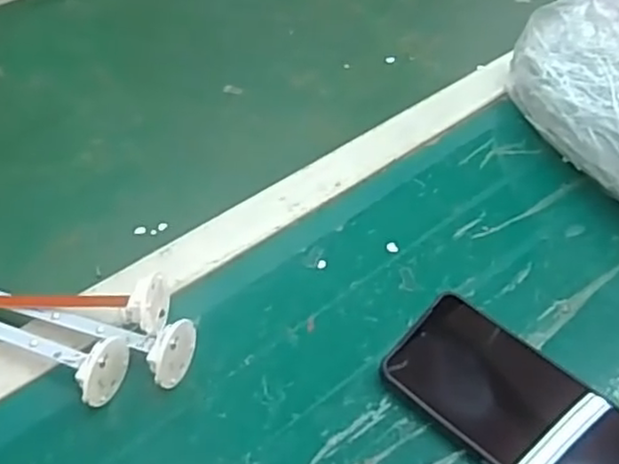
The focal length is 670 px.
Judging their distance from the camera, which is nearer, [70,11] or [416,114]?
[416,114]

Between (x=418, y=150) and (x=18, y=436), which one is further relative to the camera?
(x=418, y=150)

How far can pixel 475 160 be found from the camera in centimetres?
54.0

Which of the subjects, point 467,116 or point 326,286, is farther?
point 467,116

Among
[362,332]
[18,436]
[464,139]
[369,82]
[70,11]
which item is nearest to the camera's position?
[18,436]

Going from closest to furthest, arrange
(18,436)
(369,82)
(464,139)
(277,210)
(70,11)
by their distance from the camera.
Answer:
(18,436) → (277,210) → (464,139) → (369,82) → (70,11)

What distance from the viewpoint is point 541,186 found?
0.529m

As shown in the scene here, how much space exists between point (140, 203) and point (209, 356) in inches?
5.98

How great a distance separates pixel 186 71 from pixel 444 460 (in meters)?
0.412

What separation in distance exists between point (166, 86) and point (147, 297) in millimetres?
266

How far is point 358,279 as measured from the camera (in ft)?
1.530

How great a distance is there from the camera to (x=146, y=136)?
22.47 inches

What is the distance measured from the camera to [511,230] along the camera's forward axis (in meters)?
0.497

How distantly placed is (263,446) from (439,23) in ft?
1.565

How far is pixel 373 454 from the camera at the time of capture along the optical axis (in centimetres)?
39.4

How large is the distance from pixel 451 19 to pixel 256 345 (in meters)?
0.439

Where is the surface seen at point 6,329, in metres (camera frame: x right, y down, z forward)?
(-0.188, 0.059, 0.425)

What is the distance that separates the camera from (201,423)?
1.318ft

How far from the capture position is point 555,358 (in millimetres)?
433

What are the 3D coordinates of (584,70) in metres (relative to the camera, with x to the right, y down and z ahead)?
(0.212, -0.125, 0.511)

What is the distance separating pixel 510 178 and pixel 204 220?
239mm

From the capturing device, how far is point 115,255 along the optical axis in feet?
1.585

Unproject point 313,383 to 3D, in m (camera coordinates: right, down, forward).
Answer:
(0.002, 0.089, 0.417)
